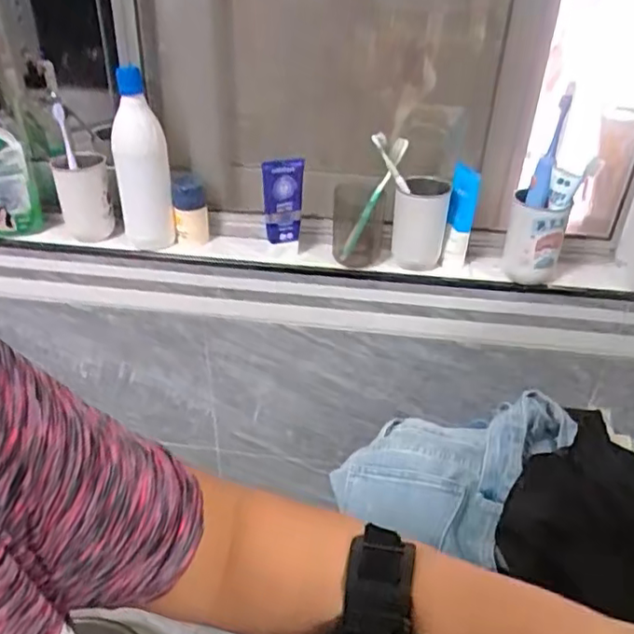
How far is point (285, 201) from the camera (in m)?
0.895
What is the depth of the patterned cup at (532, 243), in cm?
90.9
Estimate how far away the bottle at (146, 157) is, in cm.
89.3
